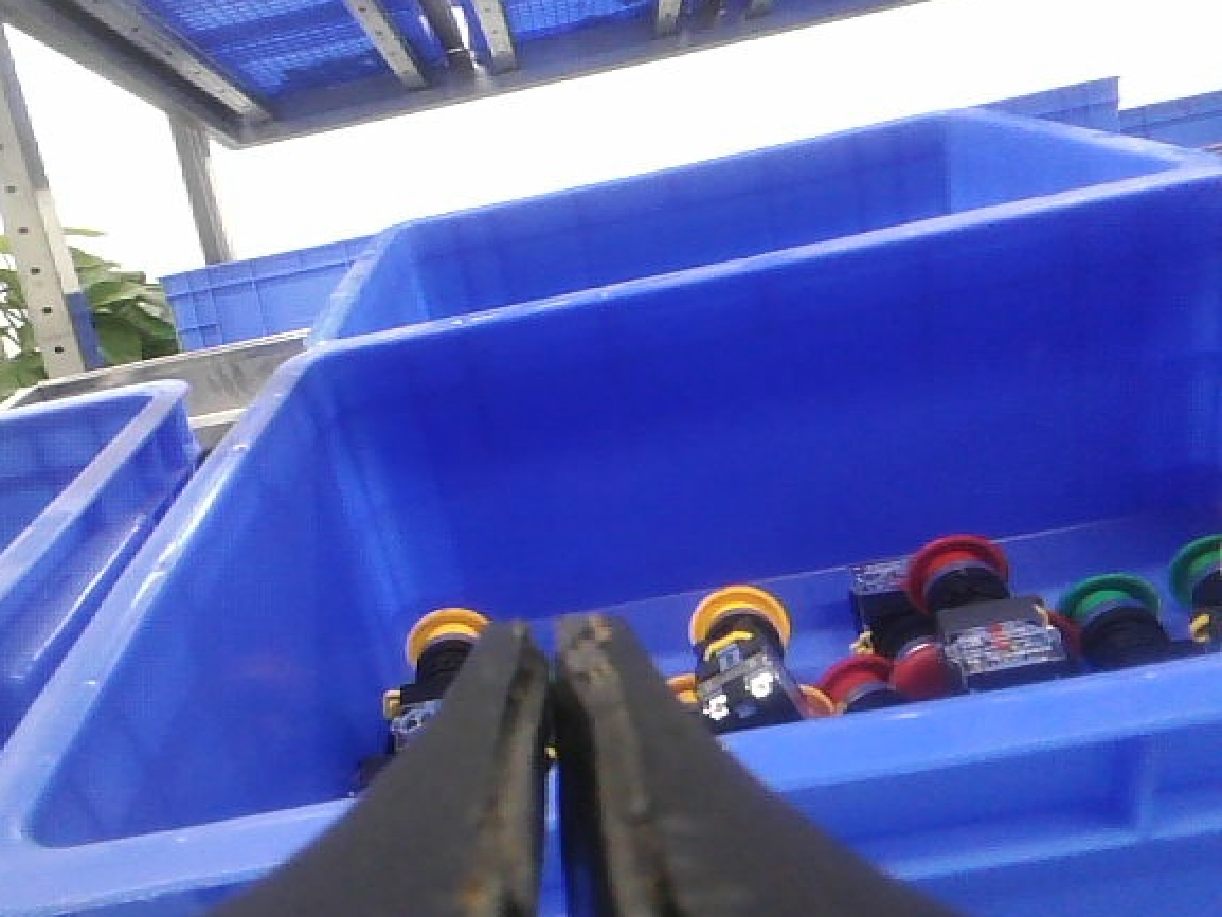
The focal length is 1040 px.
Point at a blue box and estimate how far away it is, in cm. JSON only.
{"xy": [899, 178], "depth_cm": 75.5}
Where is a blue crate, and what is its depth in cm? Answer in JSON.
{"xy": [5, 519], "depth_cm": 49.9}
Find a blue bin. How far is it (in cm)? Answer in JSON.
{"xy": [791, 414], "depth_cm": 47.9}
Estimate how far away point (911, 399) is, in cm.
47.7
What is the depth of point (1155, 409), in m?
0.481
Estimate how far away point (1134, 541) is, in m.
0.486
